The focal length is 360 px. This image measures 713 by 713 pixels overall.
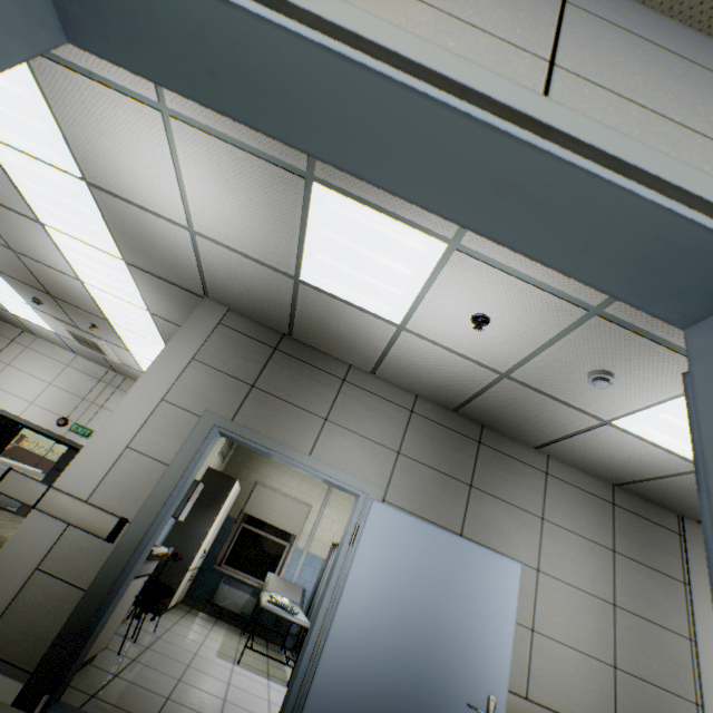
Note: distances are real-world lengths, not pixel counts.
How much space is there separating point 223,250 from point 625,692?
17.1ft

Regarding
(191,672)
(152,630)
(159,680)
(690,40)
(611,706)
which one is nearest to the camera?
(690,40)

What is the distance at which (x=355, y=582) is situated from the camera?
2.94m

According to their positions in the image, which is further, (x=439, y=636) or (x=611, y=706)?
(x=611, y=706)

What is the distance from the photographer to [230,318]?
3.91 m

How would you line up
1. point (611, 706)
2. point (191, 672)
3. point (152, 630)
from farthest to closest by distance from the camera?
point (152, 630) > point (191, 672) > point (611, 706)

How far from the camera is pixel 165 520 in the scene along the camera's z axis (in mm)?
2990

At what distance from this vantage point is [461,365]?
3250 mm

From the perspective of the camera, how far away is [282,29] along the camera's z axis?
0.60 m

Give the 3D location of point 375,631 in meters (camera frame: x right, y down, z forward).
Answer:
(0.15, 2.15, 2.79)

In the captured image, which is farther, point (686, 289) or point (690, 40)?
point (690, 40)

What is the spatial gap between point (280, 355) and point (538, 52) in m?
3.34

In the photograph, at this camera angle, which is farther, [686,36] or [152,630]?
[152,630]

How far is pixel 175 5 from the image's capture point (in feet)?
2.07

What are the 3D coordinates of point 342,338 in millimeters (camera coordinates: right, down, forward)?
(-140, -185, 3596)

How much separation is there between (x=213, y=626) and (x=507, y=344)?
21.8 feet

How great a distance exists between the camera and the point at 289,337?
13.0 feet

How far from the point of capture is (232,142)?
2.26 meters

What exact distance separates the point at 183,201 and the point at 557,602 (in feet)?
15.8

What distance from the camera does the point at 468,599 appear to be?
9.80 feet

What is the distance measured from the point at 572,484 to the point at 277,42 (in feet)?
15.0

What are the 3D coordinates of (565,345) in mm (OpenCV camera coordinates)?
(1525, -77, 2604)

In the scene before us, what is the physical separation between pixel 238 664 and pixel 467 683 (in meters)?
3.55
